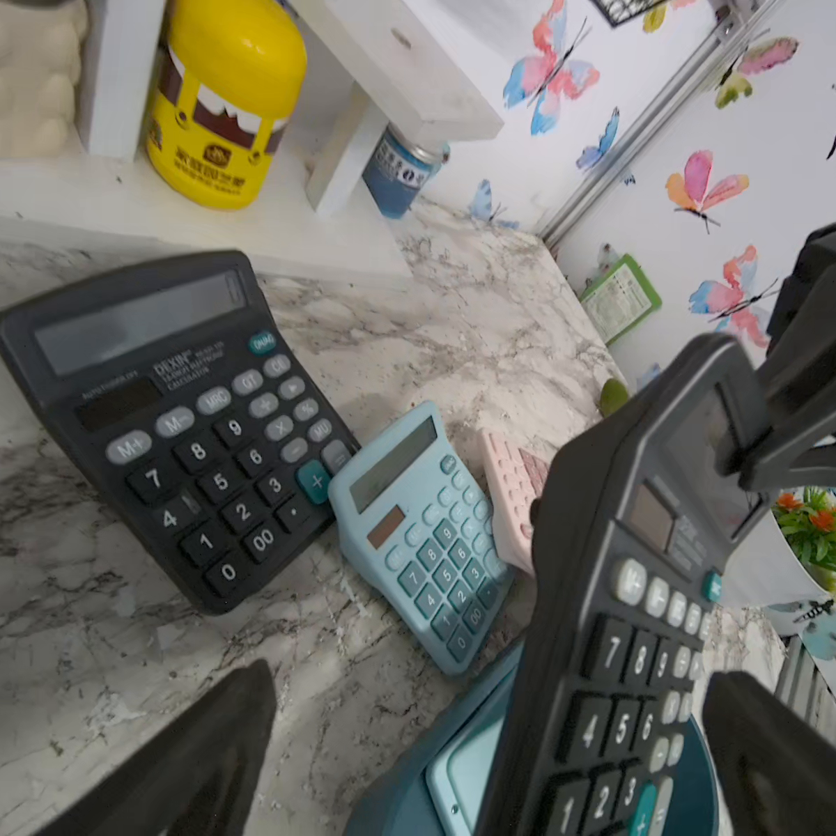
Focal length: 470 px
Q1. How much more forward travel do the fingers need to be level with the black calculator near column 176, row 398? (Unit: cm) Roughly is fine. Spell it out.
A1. fourteen centimetres

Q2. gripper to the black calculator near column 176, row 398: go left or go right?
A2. left

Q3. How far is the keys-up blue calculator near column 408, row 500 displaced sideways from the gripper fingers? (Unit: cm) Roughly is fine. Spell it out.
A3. left: five centimetres

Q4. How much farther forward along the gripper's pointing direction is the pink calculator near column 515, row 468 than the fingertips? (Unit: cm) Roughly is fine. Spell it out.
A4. twenty-eight centimetres

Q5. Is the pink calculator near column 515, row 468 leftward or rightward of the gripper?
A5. right

